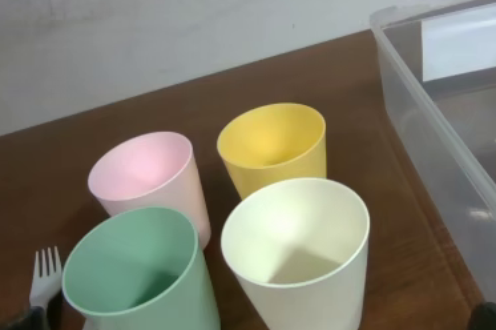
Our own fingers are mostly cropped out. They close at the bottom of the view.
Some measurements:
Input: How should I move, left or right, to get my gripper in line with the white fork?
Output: Left.
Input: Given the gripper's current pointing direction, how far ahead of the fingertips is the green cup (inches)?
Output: About 6.3 inches.
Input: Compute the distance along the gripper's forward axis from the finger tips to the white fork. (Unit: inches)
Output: About 8.2 inches.
